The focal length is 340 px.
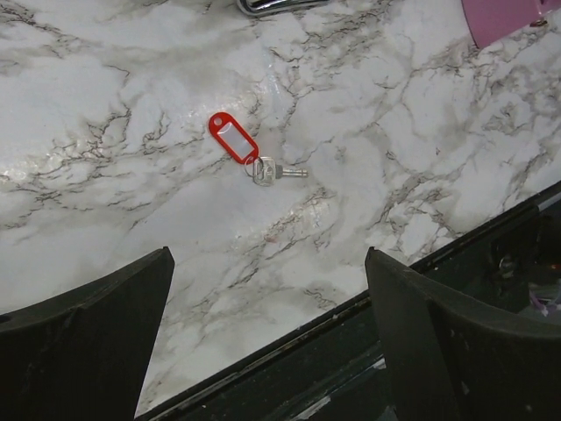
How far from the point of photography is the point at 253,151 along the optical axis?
287 mm

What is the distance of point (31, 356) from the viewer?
68 mm

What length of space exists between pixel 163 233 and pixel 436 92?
0.323 meters

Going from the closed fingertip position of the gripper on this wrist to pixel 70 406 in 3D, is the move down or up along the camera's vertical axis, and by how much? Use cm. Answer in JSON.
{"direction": "down", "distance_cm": 2.6}

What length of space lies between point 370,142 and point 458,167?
0.432 feet

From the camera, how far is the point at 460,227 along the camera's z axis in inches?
16.16

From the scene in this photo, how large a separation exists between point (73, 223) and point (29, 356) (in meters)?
0.202

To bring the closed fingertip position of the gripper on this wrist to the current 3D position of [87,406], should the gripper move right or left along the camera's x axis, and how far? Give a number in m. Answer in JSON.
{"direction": "left", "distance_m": 0.043}

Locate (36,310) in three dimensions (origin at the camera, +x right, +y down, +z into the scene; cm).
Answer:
(-6.0, 2.3, 8.3)

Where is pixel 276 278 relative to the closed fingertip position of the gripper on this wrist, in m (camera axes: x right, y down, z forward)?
(0.001, 0.039, 0.163)

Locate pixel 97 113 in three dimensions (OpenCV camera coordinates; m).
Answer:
(-0.132, -0.072, 0.242)

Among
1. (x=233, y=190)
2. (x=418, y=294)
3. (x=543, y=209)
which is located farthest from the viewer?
(x=543, y=209)

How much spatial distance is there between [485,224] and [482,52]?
20.7 centimetres

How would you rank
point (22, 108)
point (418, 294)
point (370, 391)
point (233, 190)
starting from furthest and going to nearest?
1. point (370, 391)
2. point (233, 190)
3. point (22, 108)
4. point (418, 294)

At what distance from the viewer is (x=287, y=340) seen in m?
0.323

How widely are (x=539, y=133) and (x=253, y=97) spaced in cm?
41.3

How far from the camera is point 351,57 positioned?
0.328 m

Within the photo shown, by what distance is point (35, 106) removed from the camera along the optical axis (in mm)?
227

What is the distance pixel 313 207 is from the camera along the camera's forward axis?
1.057 feet

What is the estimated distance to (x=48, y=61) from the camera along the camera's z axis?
0.228 metres

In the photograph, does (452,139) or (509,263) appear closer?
(452,139)

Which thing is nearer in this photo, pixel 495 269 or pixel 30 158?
pixel 30 158

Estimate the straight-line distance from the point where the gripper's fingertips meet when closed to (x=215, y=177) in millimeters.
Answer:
149

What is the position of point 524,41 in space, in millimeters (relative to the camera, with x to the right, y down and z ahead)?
(310, -221, 435)

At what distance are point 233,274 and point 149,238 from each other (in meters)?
0.075

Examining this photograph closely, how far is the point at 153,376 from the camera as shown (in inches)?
10.74

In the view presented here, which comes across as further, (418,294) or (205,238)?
(205,238)
